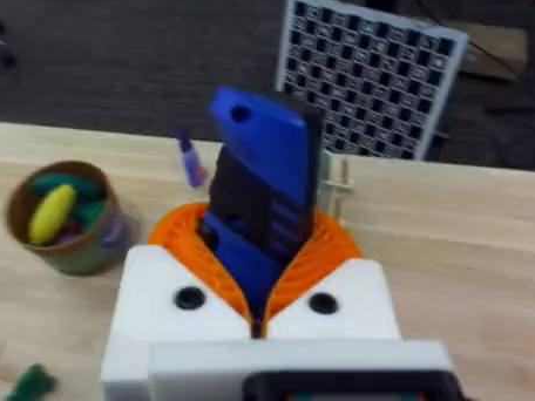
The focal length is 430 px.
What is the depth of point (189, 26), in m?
2.558
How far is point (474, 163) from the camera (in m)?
1.807
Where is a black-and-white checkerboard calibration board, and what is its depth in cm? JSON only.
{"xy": [372, 69], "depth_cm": 156.5}
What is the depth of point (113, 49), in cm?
246.5
